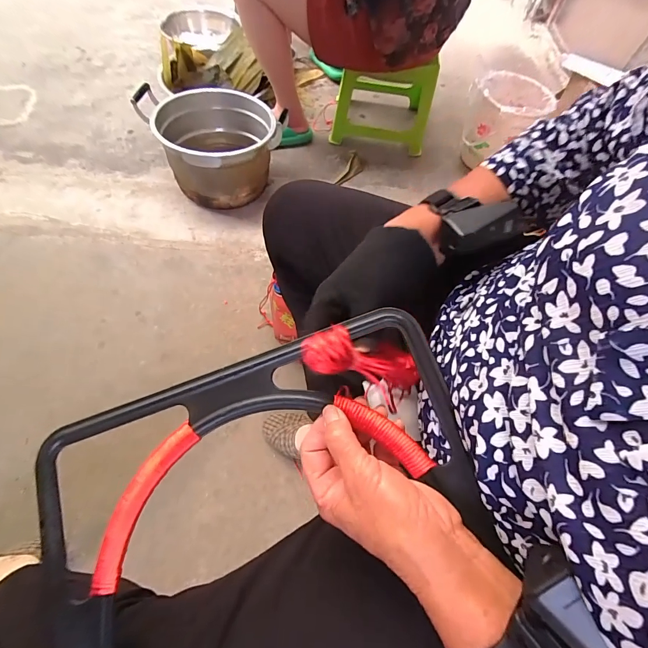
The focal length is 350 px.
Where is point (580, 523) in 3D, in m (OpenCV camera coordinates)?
(0.120, 0.093, 0.165)

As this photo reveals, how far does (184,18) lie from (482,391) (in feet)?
6.244

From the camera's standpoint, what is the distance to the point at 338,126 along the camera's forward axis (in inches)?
47.72

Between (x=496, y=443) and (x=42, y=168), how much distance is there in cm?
146.2

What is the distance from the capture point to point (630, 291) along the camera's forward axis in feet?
0.511

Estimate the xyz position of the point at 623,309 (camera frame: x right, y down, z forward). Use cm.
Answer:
(13.4, -0.7, 15.8)

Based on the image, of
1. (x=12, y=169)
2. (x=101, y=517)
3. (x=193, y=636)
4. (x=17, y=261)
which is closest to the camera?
(x=193, y=636)

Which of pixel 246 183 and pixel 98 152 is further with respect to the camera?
pixel 98 152

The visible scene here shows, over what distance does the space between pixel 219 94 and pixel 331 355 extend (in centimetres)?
108.3

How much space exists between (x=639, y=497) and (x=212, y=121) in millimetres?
1248

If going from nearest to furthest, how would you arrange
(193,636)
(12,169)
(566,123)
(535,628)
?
(535,628)
(193,636)
(566,123)
(12,169)

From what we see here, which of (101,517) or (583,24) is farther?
(583,24)

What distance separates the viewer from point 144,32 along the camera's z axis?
1.570m

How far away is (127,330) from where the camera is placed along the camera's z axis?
83.8 centimetres

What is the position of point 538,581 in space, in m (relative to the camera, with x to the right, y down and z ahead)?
(0.113, 0.136, 0.186)

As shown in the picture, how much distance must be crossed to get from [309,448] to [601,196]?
246 millimetres

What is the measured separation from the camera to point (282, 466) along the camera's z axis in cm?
69.9

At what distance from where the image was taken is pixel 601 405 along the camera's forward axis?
0.162 m

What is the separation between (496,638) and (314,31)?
1.272 meters

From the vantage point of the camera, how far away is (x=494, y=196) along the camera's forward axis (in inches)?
12.74

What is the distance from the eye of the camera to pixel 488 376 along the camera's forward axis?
23.6 centimetres

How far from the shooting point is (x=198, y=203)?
105.9cm

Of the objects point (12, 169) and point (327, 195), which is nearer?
point (327, 195)
